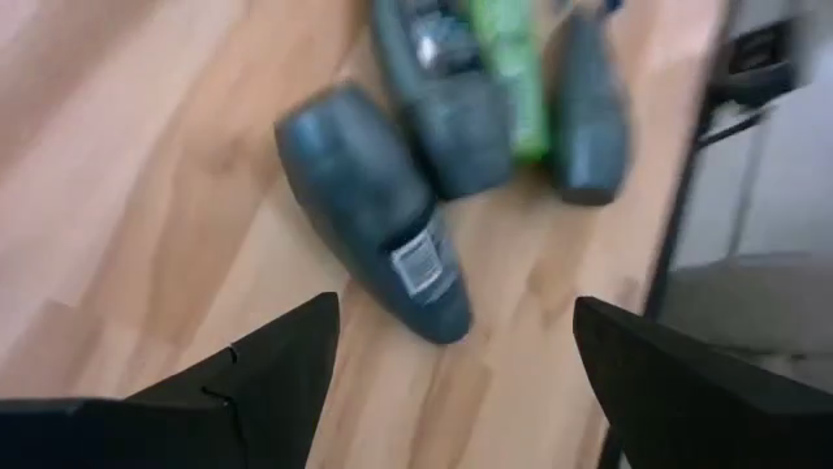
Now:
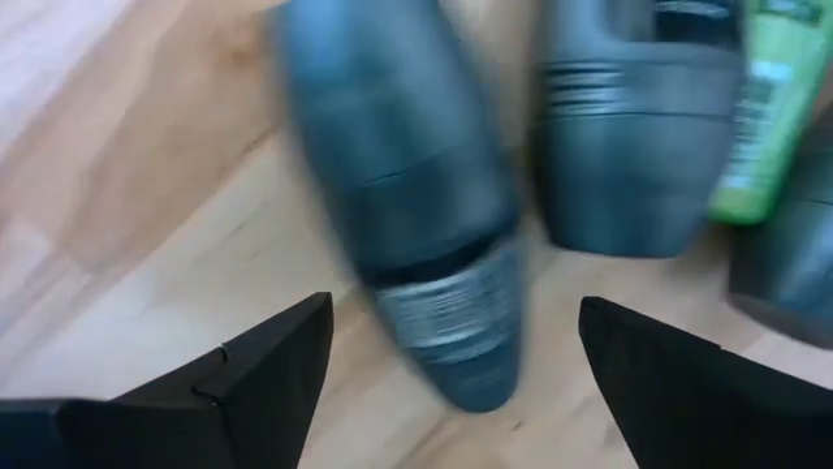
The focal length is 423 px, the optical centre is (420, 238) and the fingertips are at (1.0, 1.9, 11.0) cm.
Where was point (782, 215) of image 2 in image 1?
[558, 141]
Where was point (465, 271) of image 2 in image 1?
[421, 232]
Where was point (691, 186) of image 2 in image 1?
[495, 142]
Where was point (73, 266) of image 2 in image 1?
[158, 342]
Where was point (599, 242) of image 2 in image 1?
[469, 189]
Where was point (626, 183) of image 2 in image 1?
[466, 152]
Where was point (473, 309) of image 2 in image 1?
[432, 257]
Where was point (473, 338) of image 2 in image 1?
[439, 279]
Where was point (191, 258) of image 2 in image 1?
[236, 306]
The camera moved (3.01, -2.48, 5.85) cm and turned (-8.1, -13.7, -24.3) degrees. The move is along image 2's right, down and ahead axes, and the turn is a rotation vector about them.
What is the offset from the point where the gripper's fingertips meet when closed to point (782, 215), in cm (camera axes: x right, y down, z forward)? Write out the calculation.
Same point in image 1: (558, 141)
Lens distortion: small
With the camera's turn undone = (558, 141) rotated by (8.1, 13.7, 24.3) degrees = (735, 161)
Parallax in y = 161 - 215 = -54 px
Pixels from centre = 161 - 238 = -77 px
Depth = (focal length * move down - pixels from centre * move ahead) / parallax = (423 * (-2.48) - (-77) * 5.85) / (-54) = (-1049.04 - (-450.45)) / (-54) = -598.59 / (-54) = 11.1 cm
Right of the camera ~ 9.7 cm
Down from the camera ~ -0.6 cm
Offset = (right, down, depth) - fingertips = (9.7, -0.6, 11.1) - (1.0, 1.9, 11.0) = (8.7, -2.5, 0.1) cm
Would closing now pinch that exact spot? no
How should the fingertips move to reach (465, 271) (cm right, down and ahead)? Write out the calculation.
Same point in image 1: (421, 232)
Lens distortion: small
With the camera's turn undone = (421, 232) rotated by (8.1, 13.7, 24.3) degrees = (537, 195)
Parallax in y = 195 - 271 = -76 px
Pixels from centre = 195 - 238 = -43 px
Depth = (focal length * move down - pixels from centre * move ahead) / parallax = (423 * (-2.48) - (-43) * 5.85) / (-76) = (-1049.04 - (-251.55)) / (-76) = -797.49 / (-76) = 10.5 cm
Right of the camera = (x - centre x) * depth / focal length = (465 - 420) * 10.5 / 423 = 1.1 cm
Down from the camera = (y - centre y) * depth / focal length = (271 - 238) * 10.5 / 423 = 0.8 cm
Offset = (right, down, depth) - fingertips = (1.1, 0.8, 10.5) - (1.0, 1.9, 11.0) = (0.1, -1.1, -0.5) cm
Would closing now pinch that exact spot? maybe
